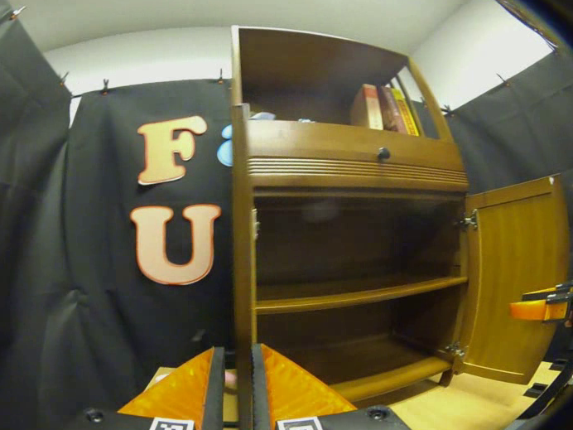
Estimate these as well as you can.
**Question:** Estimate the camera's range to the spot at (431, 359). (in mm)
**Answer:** Approximately 569 mm.

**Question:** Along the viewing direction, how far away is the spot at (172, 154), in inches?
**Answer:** It's 35.1 in away.

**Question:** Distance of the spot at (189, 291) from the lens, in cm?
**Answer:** The camera is 85.8 cm from the spot at (189, 291).

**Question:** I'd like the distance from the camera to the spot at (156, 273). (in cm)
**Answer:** Roughly 82.8 cm.

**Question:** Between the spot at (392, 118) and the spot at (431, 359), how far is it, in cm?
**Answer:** Close to 80.1 cm.

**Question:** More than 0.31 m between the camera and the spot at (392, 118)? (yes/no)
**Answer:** yes

